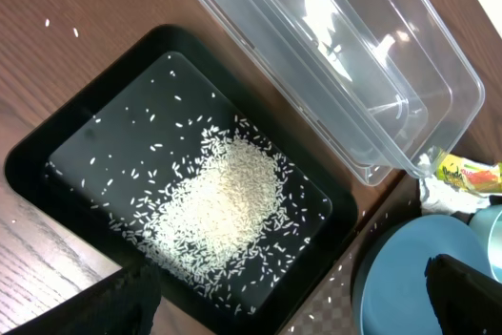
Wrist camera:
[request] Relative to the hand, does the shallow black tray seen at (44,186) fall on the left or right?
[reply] left
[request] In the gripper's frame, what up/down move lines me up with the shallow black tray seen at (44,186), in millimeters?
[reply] 60 mm down
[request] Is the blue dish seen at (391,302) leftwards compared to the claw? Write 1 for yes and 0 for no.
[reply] 0
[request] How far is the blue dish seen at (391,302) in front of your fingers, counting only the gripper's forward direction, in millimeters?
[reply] 204 mm
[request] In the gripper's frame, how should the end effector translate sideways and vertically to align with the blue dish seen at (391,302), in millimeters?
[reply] 128 mm right, 258 mm down
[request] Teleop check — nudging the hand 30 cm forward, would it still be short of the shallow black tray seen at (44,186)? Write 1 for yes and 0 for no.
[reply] 0
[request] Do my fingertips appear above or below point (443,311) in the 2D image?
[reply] above
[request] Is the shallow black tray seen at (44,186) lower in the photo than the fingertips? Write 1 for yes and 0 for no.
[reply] 0
